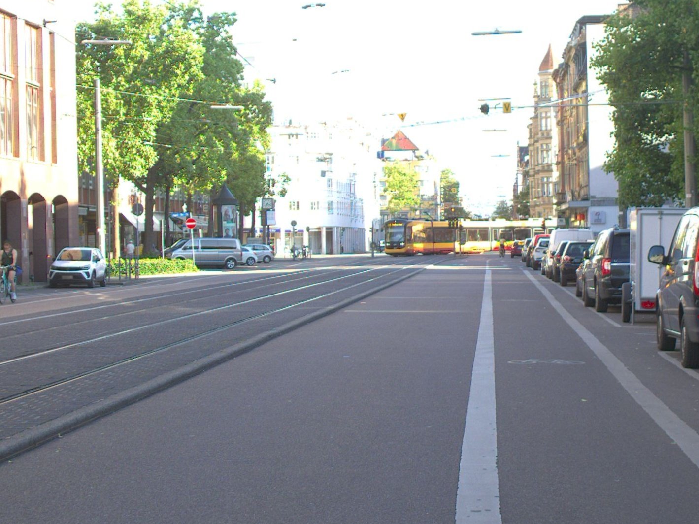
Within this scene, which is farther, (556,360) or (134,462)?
(556,360)

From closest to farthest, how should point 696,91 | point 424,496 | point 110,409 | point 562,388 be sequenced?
point 424,496 < point 110,409 < point 562,388 < point 696,91

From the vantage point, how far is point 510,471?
10.8 metres

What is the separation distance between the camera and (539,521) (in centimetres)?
891

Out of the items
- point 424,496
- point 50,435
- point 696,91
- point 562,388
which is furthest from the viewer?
point 696,91

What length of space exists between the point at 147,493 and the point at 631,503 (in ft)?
9.26

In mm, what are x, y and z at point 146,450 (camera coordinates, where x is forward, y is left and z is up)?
(11906, 1433, -1318)

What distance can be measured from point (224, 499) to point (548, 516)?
6.16 ft

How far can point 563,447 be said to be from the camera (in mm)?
12084

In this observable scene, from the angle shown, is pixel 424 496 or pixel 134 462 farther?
pixel 134 462

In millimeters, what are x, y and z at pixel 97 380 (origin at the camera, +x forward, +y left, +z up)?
(16966, 2533, -1188)

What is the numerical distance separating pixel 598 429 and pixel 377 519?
4.45 metres

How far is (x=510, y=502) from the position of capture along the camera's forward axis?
958cm

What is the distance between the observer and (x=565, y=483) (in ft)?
33.9

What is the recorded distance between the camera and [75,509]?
936cm

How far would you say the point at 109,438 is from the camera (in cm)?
1265

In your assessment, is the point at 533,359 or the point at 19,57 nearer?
the point at 533,359

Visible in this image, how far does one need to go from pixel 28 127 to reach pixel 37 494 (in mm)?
56640

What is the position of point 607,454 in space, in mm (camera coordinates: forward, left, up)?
(11632, -1778, -1316)

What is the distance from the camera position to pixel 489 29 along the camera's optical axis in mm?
55528

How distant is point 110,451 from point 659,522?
4.39m

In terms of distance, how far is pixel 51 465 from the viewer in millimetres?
11174

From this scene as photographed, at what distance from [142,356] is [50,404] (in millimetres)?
5916
